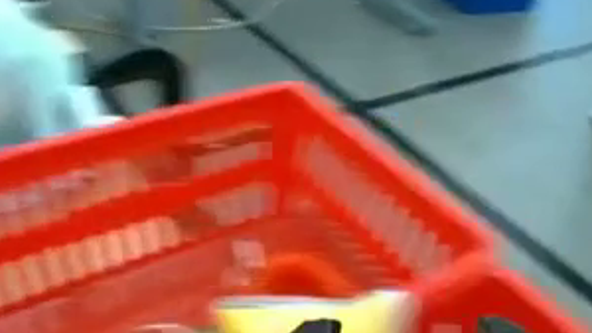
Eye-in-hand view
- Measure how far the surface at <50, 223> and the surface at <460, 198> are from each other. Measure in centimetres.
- 186.0 cm
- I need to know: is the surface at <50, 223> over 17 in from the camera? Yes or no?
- no
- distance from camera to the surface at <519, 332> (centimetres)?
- 9.3 cm
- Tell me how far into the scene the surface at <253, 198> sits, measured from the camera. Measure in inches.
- 9.7 in
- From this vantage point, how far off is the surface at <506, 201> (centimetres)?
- 196.4 cm
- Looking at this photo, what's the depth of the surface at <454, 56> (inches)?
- 110.9 in
